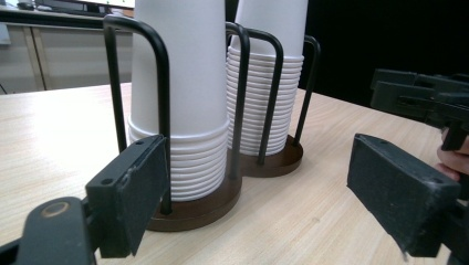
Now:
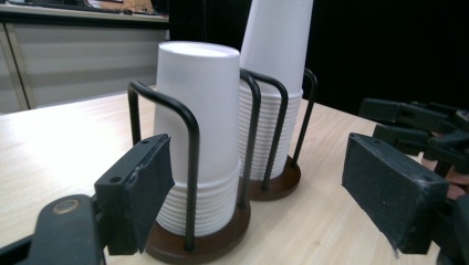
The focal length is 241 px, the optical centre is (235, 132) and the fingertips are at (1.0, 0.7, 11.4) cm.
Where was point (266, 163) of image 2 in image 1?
[260, 136]
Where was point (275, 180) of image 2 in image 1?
[273, 156]
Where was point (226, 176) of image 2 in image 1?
[209, 130]
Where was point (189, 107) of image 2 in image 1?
[162, 37]
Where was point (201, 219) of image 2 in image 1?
[179, 179]
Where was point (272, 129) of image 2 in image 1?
[268, 96]
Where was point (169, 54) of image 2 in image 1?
out of view
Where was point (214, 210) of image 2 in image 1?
[194, 170]
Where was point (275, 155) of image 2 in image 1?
[271, 126]
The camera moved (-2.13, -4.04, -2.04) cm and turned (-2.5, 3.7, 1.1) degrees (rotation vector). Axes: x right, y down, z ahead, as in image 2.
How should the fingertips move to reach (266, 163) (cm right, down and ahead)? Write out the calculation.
In image 1: (260, 136)
Lens distortion: small
Without the rotation = (260, 136) rotated by (2.5, -3.7, -1.1) degrees = (244, 125)
Disparity in y = 125 − 163 = -38 px
Pixels from centre = 125 − 132 = -7 px
Depth = (focal length × move down − pixels from centre × move ahead) / disparity = (241 × (-4.04) − (-7) × (-2.04)) / (-38) = (-973.64 − 14.28) / (-38) = -987.92 / (-38) = 26.0 cm
Right of the camera = (x − centre x) × depth / focal length = (266 − 235) × 26.0 / 241 = 3.3 cm
Down from the camera = (y − centre y) × depth / focal length = (163 − 132) × 26.0 / 241 = 3.3 cm
From the fingertips = (right, down, depth) − fingertips = (3.3, 3.3, 26.0) − (1.0, 0.7, 11.4) = (2.3, 2.6, 14.6) cm
Would closing now pinch that exact spot? no
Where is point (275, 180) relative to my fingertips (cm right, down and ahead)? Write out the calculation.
In image 1: (273, 156)
Lens distortion: small
Without the rotation = (273, 156) rotated by (2.5, -3.7, -1.1) degrees = (257, 145)
Disparity in y = 145 − 180 = -35 px
Pixels from centre = 145 − 132 = 13 px
Depth = (focal length × move down − pixels from centre × move ahead) / disparity = (241 × (-4.04) − 13 × (-2.04)) / (-35) = (-973.64 − (-26.52)) / (-35) = -947.12 / (-35) = 27.1 cm
Right of the camera = (x − centre x) × depth / focal length = (275 − 235) × 27.1 / 241 = 4.5 cm
Down from the camera = (y − centre y) × depth / focal length = (180 − 132) × 27.1 / 241 = 5.4 cm
From the fingertips = (right, down, depth) − fingertips = (4.5, 5.4, 27.1) − (1.0, 0.7, 11.4) = (3.5, 4.7, 15.7) cm
Would closing now pinch that exact spot? no
